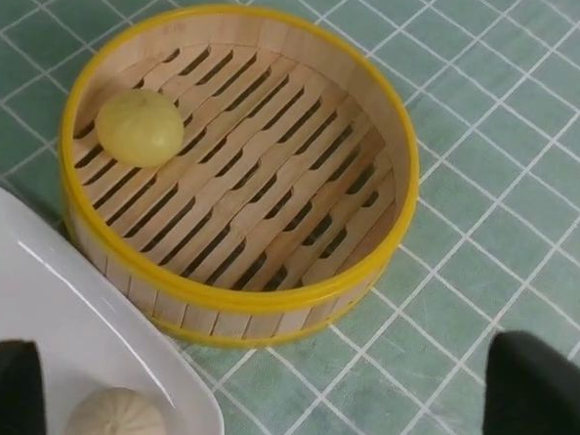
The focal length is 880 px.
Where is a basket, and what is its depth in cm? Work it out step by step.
Position in the image: (244, 236)
Edge pixels: (110, 42), (362, 295)
Size in pixels = sqrt((362 - 110)**2 + (295 - 42)**2) = 357 px
True size ~ 22.7 cm
Distance = focal length * true size / size in pixels = 880 * 22.7 / 357 = 56.0 cm
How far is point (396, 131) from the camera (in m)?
0.579
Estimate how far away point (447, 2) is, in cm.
74.2
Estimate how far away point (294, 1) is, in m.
0.714
